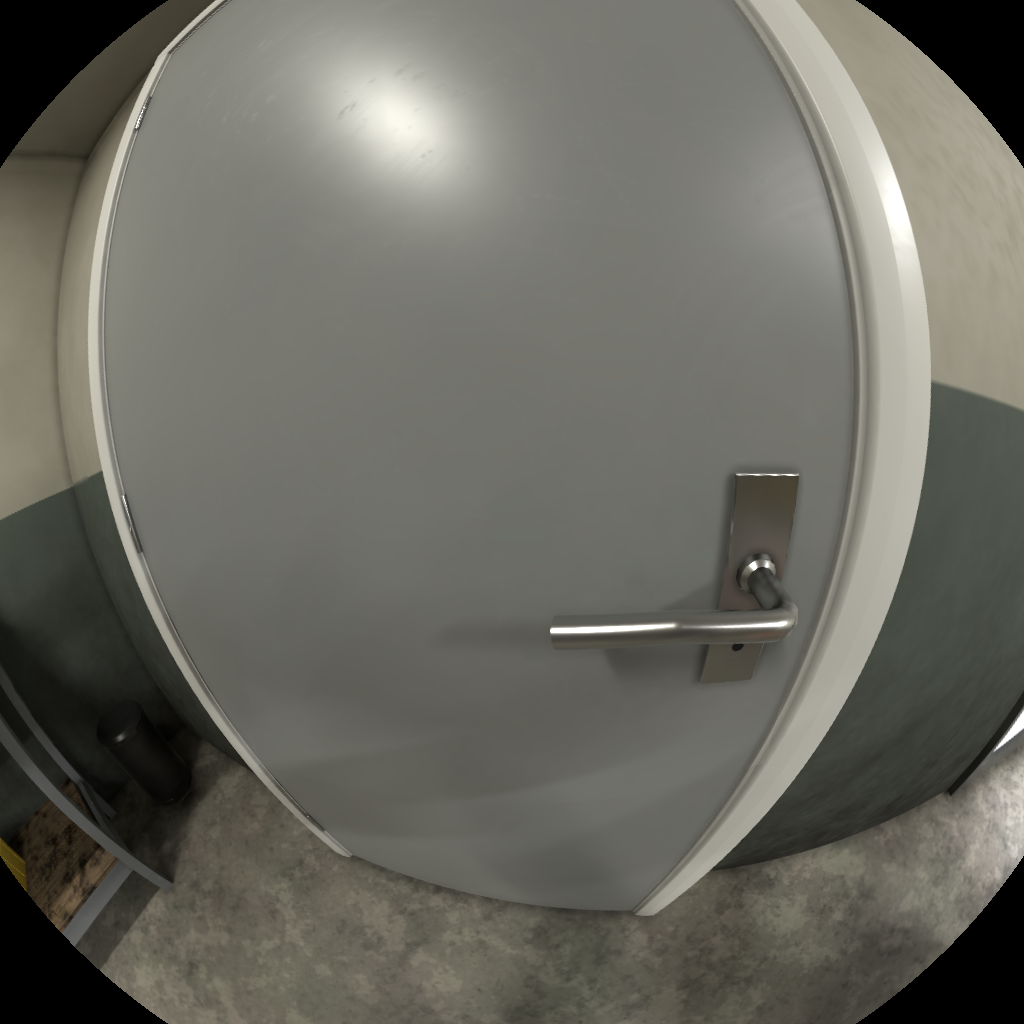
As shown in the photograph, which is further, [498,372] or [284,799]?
[284,799]

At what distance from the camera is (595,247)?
151mm

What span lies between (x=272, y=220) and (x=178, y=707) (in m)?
1.77

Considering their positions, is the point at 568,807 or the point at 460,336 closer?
the point at 460,336

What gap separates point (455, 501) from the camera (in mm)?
214

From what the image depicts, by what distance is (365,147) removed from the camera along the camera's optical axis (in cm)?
14.5

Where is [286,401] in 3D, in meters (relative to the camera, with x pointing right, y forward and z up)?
(-0.156, 0.217, 0.077)

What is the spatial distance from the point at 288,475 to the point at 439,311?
0.16m

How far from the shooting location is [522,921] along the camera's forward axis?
0.52 meters

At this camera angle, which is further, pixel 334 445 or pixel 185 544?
pixel 185 544

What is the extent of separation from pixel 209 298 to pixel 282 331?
11.3 centimetres

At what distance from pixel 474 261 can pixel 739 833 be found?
0.61 metres

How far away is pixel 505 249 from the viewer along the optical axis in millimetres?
160

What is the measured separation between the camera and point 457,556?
0.23 metres

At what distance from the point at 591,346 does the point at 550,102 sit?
0.530ft

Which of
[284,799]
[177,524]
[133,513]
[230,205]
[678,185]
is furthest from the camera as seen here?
[284,799]

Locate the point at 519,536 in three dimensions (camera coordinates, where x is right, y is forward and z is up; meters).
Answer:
(0.004, 0.213, -0.014)

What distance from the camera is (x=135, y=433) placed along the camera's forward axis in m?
0.28

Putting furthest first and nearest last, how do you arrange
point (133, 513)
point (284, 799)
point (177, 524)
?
point (284, 799) → point (133, 513) → point (177, 524)

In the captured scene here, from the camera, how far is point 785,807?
1.341 ft

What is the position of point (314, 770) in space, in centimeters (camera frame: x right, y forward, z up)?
(-31.5, 43.3, -41.2)

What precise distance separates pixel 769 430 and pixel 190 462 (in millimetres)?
461

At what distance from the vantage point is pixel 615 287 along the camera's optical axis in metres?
0.16
